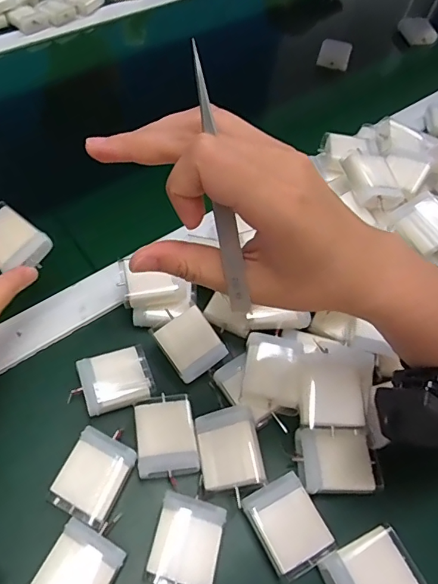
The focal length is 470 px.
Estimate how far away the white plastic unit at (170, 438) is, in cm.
32.9
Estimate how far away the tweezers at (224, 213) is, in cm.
20.5
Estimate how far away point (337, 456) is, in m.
0.311
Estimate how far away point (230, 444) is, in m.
0.313
